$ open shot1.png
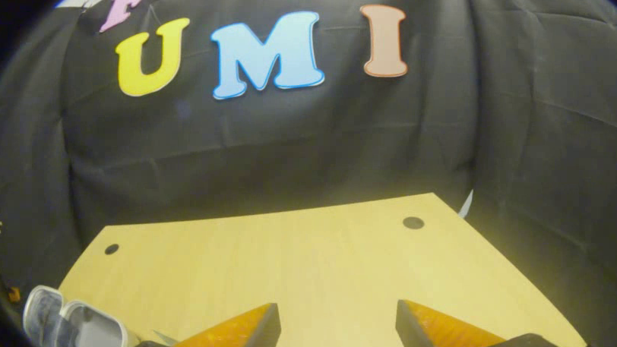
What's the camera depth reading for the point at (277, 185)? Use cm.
73.2 cm
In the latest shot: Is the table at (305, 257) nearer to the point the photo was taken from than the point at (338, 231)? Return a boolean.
True
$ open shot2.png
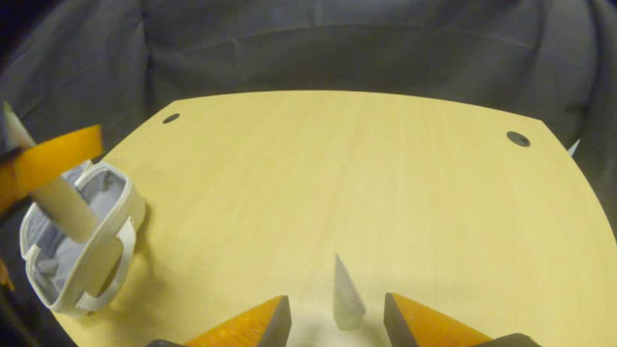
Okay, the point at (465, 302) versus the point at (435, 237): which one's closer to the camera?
The point at (465, 302)
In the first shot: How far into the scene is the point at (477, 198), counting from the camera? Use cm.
74.0 cm
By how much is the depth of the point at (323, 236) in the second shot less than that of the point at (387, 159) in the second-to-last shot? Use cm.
48.9 cm
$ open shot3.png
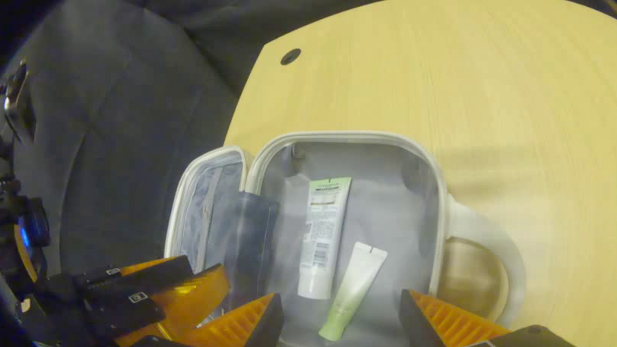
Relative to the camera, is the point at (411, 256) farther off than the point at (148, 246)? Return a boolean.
False
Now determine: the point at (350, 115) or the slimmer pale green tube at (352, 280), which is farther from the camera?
The point at (350, 115)
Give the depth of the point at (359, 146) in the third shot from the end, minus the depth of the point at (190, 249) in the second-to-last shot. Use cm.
47.0 cm
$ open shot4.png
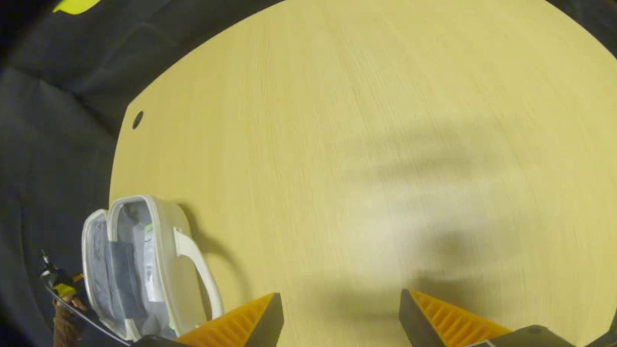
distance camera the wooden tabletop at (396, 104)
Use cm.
24.4 cm
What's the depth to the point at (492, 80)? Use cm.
20.4 cm
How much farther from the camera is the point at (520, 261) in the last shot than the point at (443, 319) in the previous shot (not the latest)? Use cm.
5.4 cm
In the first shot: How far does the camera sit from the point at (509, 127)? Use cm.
57.7 cm
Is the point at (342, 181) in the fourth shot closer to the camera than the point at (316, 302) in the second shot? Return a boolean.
False
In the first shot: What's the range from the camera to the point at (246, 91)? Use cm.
66.0 cm
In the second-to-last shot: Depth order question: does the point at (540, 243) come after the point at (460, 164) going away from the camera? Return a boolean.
False
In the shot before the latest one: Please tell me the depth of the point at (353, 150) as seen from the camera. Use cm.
27.1 cm
